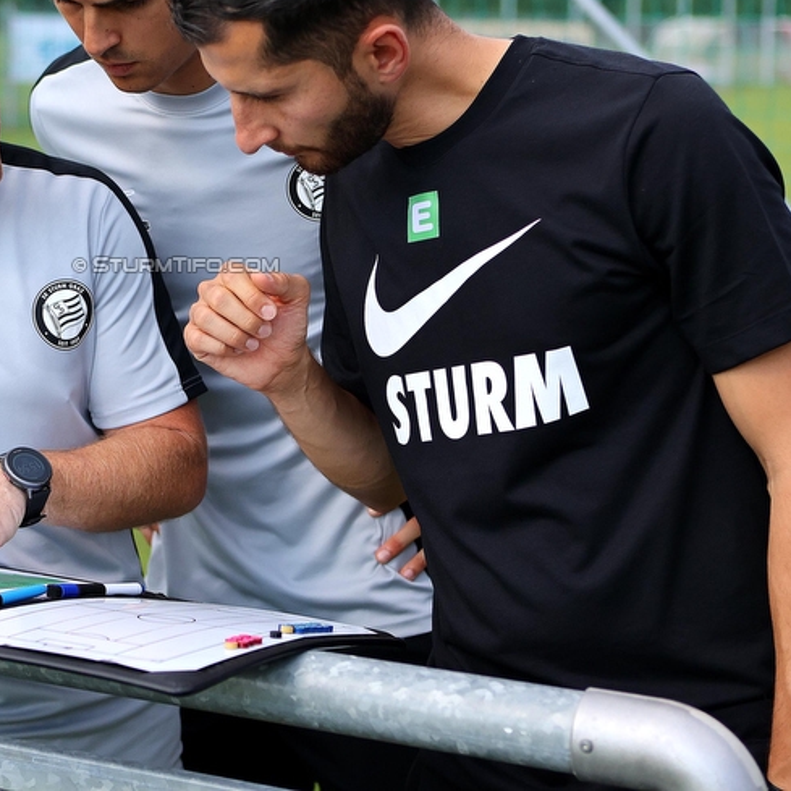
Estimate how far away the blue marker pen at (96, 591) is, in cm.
154.2
